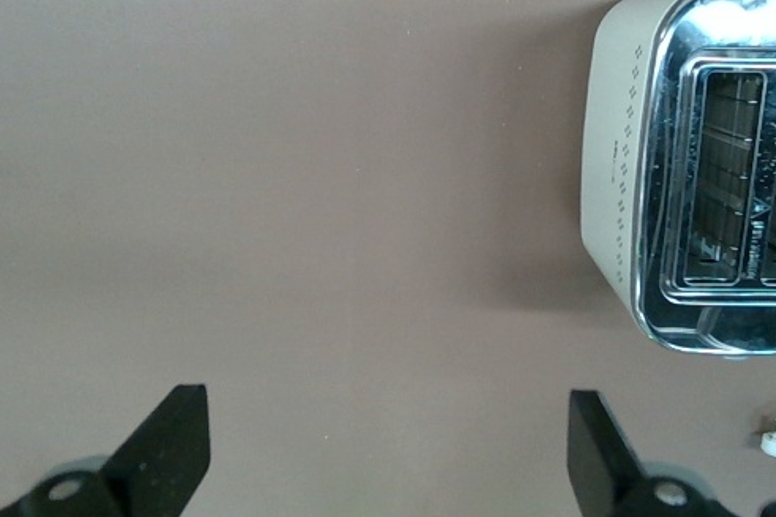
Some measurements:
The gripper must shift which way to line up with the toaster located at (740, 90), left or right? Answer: right
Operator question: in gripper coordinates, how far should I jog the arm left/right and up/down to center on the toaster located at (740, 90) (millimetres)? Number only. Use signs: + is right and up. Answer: 212, 90
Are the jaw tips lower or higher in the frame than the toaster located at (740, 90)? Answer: lower
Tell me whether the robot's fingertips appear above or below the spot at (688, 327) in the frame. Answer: below
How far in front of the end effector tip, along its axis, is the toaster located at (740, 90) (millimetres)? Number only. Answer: 242
